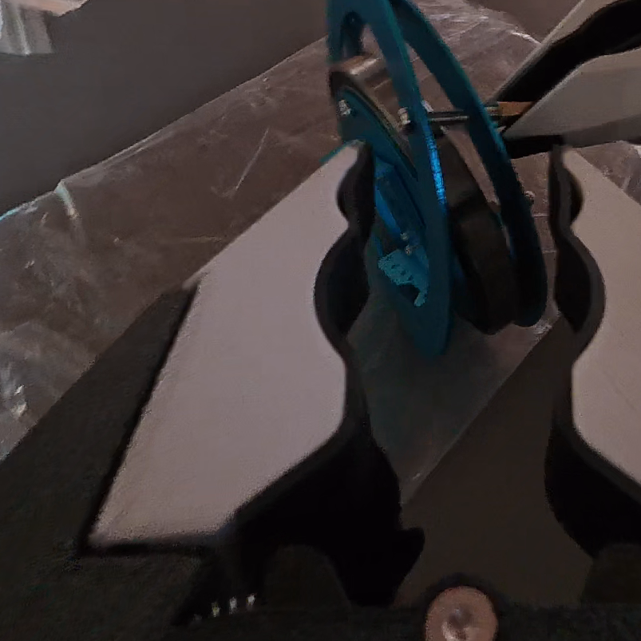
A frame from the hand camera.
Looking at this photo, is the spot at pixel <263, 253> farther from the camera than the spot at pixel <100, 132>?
no

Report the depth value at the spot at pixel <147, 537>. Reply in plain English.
I'd say 0.072 meters.

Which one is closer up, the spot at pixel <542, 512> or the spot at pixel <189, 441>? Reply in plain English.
The spot at pixel <189, 441> is nearer.

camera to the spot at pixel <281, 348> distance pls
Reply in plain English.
0.087 meters from the camera.

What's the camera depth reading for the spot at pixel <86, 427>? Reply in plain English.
About 0.083 meters.

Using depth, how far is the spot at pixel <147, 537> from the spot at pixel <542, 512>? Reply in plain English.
About 0.161 meters, straight-line.

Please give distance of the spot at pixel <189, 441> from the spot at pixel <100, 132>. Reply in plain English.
Straight line: 0.234 meters.

